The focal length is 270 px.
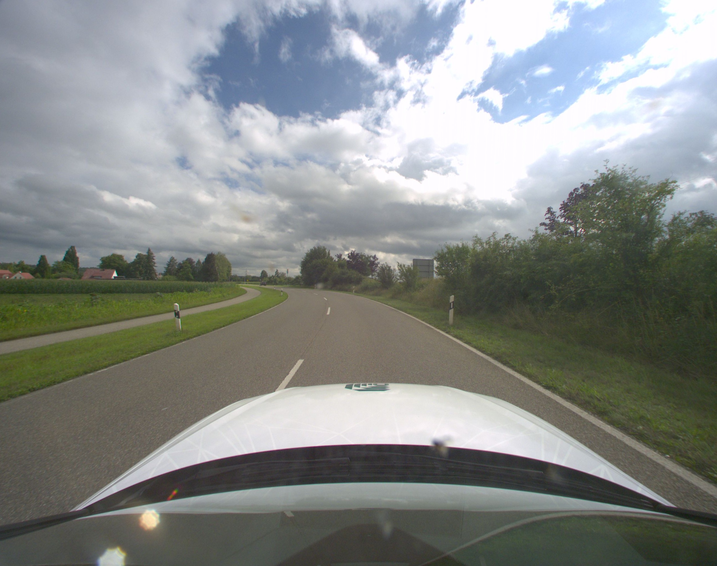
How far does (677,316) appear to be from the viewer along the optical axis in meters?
5.56

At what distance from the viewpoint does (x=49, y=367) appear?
5.36 m

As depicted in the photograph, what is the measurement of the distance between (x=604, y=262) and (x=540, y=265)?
1639 mm

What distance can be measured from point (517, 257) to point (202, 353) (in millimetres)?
11150

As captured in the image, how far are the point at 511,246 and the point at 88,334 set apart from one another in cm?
1587

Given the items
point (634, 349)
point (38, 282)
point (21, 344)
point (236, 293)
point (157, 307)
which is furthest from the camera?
point (38, 282)

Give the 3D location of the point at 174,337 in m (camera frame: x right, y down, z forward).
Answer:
(-5.76, 1.67, 8.17)

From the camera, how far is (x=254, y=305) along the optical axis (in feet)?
69.4

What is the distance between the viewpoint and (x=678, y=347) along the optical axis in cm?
453

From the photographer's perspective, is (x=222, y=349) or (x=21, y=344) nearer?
(x=222, y=349)

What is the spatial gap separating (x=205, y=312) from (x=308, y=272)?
58.5 m

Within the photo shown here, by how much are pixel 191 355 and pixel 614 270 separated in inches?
421

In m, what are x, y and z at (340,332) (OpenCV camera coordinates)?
(-0.72, 1.58, 8.45)

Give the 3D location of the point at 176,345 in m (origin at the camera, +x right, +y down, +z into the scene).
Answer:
(-5.07, 1.71, 7.29)

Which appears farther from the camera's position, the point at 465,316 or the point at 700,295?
the point at 465,316

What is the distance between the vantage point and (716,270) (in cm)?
477

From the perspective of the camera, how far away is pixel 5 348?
7.62m

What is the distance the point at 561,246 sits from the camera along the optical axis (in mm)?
9133

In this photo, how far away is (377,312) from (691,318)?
10.4 metres

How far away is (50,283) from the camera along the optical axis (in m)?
46.3

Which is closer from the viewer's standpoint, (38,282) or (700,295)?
(700,295)

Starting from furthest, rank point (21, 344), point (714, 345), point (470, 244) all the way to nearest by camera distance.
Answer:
point (470, 244) → point (21, 344) → point (714, 345)

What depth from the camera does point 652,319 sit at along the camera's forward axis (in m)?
5.63
